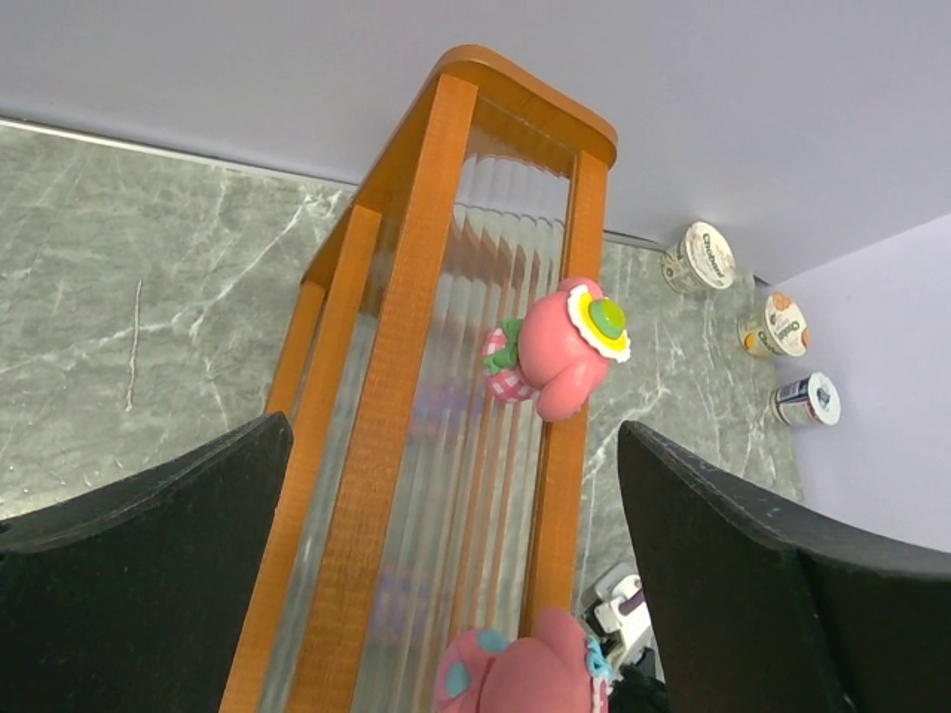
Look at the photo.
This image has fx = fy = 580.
Along the gripper's pointing direction, the pink toy @ 556,352 lies ahead of the fingertips by 5.7 centimeters.
The lateral offset of the pink toy @ 556,352 from the gripper fingertips is 3.5 centimeters right.
